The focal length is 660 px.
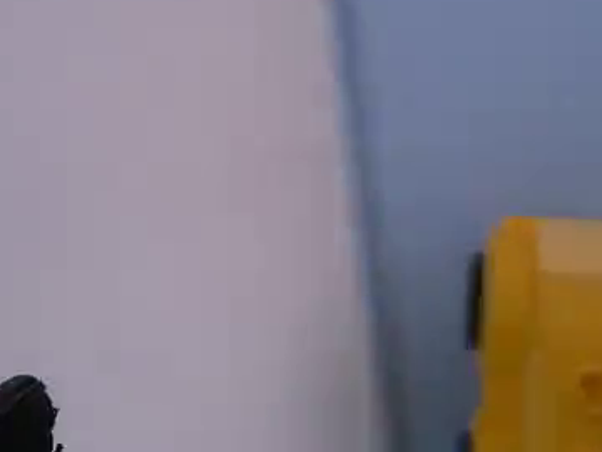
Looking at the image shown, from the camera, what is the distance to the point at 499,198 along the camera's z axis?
0.667 feet

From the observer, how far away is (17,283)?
0.760 feet

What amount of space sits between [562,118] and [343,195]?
2.95 inches

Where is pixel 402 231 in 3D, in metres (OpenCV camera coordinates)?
(0.032, 0.002, 0.208)

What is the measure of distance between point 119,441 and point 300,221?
0.089m

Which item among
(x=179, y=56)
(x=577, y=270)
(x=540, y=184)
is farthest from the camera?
(x=179, y=56)

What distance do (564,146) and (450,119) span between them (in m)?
0.037

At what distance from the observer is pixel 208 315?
218 mm

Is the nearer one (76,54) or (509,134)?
(509,134)

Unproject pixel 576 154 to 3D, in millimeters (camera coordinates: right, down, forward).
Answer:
(87, -22, 200)

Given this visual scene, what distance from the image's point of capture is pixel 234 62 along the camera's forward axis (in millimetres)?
227

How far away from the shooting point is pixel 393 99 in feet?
0.700

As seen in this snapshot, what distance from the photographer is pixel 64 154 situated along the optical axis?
235 millimetres

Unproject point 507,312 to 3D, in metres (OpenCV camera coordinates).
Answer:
(0.051, 0.021, 0.162)

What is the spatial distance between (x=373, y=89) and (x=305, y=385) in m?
0.097

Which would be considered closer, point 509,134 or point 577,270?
point 577,270

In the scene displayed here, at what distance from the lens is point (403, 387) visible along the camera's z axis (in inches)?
7.98

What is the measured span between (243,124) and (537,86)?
9.9 cm

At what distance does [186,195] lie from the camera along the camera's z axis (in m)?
0.224

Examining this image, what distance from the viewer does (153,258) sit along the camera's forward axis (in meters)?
0.223

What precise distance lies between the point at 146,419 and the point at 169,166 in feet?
0.267

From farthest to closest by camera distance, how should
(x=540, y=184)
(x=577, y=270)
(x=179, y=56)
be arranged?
(x=179, y=56) > (x=540, y=184) > (x=577, y=270)

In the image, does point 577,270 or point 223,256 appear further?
point 223,256
